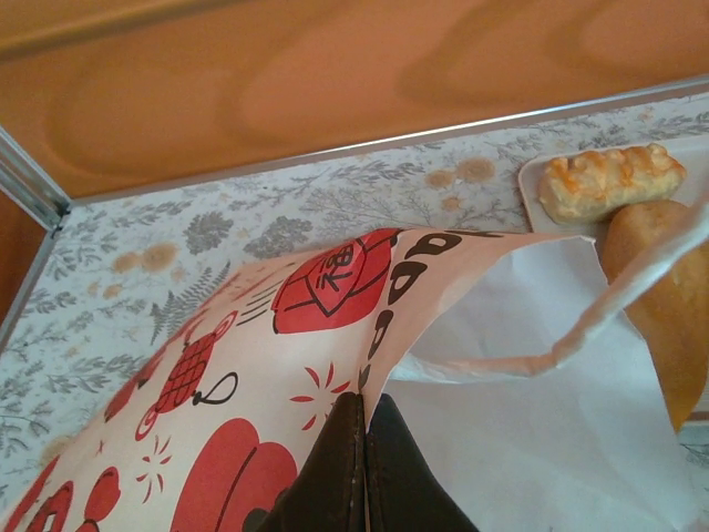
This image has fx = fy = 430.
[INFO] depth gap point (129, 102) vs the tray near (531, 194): 8.2 centimeters
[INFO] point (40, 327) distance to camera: 44.4 centimeters
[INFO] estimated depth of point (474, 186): 44.9 centimeters
